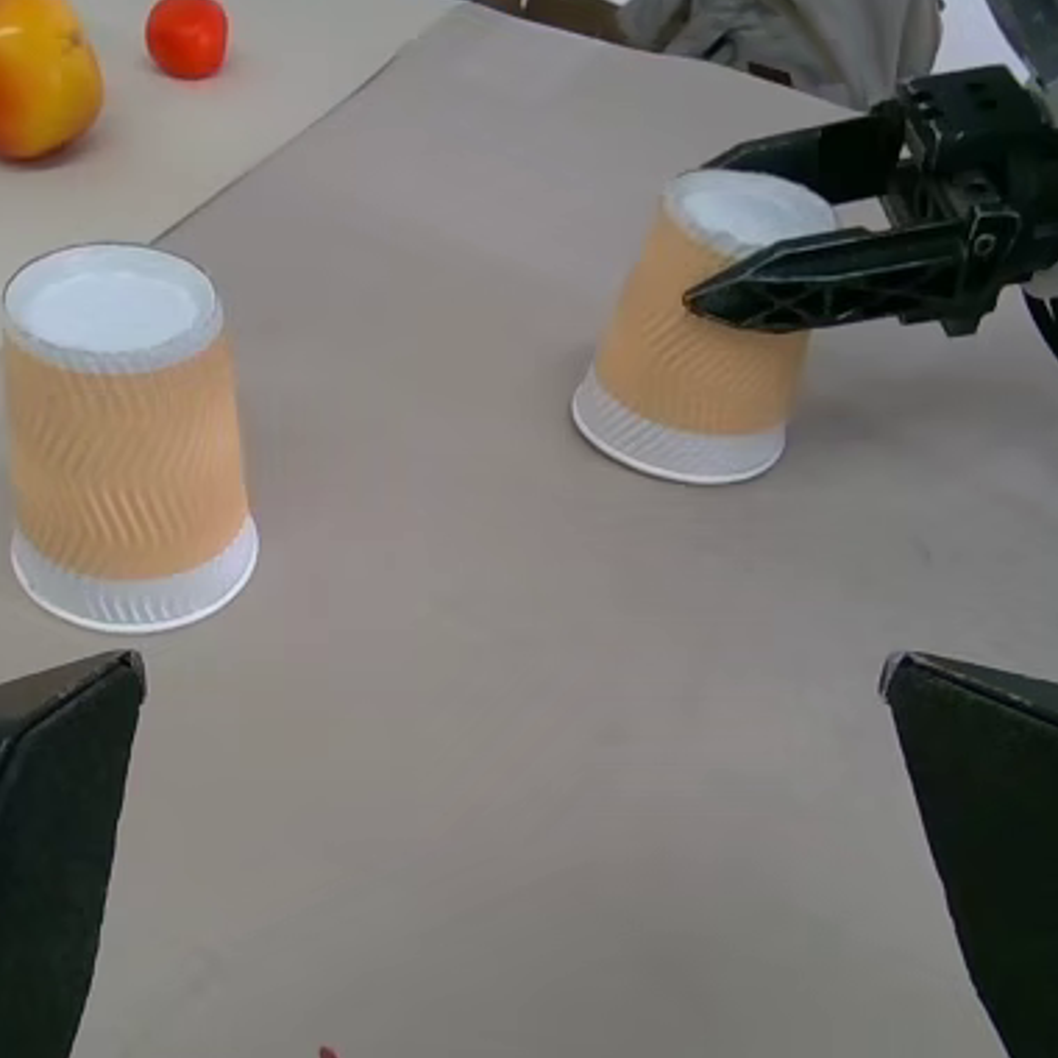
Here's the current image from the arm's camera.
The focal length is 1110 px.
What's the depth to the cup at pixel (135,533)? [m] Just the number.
0.289
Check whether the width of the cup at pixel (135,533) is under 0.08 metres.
Yes.
